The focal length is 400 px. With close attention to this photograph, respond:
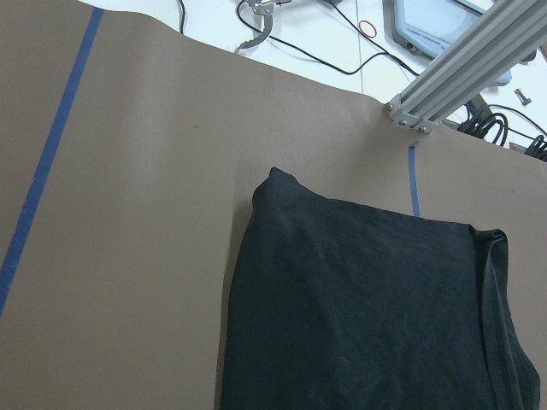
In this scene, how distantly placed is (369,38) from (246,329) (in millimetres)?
638

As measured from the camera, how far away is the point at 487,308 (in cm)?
46.2

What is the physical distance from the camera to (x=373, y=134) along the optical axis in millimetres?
507

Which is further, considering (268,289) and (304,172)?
(304,172)

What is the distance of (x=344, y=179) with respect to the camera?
46.3 cm

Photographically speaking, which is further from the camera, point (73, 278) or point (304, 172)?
point (304, 172)

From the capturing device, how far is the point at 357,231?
0.437 m

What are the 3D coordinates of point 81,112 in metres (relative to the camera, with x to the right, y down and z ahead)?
(-0.178, -0.088, 0.367)

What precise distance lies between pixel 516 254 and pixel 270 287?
0.366 m

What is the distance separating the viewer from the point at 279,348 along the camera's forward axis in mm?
349

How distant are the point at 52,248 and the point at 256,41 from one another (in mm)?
444

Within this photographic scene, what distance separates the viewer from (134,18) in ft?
1.408

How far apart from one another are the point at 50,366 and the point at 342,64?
626 millimetres

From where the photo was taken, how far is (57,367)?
28.5 centimetres

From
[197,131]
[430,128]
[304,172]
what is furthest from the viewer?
[430,128]

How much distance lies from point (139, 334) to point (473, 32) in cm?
43.5

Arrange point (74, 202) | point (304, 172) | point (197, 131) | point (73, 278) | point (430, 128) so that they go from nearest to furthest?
point (73, 278), point (74, 202), point (197, 131), point (304, 172), point (430, 128)

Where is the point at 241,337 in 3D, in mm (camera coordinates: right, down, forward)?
(-28, 112, 341)

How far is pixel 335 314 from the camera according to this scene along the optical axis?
38.1cm

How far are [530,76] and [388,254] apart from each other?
2.630 ft

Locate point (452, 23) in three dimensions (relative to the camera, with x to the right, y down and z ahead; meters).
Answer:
(0.388, -0.400, 0.860)

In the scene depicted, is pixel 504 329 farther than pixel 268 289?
Yes

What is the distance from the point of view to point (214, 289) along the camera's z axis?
35.6 cm
